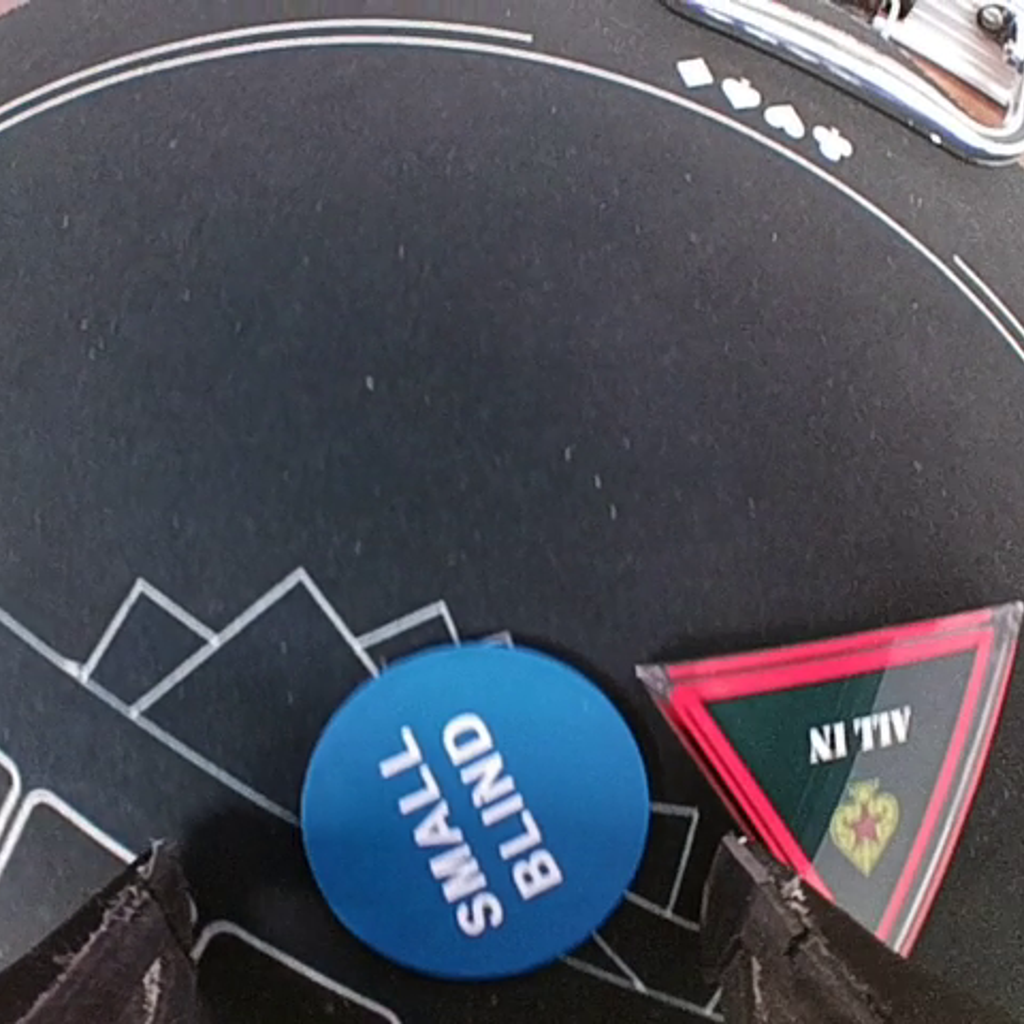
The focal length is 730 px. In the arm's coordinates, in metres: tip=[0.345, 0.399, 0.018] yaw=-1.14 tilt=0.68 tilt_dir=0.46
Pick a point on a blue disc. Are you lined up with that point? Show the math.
Blue disc: at (476, 790)
Spot straight below the gripper: (453, 893)
Error right in the picture ≈ 0.004 m
Error up in the picture ≈ 0.015 m
Picture right, in the arm's axes = (cos(yaw), sin(yaw)) = (cos(-1.14), sin(-1.14)) = (0.418, -0.909)
Picture up, in the arm's axes = (-sin(yaw), cos(yaw)) = (0.909, 0.418)
Move = error right · picture right + error up · picture up = 0.004 · (0.418, -0.909) + 0.015 · (0.909, 0.418) = (0.015, 0.003) m
Target = tip + move = (0.345, 0.399) + (0.015, 0.003) = (0.360, 0.402) m
Distance to move = √(0.015² + 0.003²) = 0.015 m
Lined up (within 0.02 m)? 0.015 < 0.02, so yes
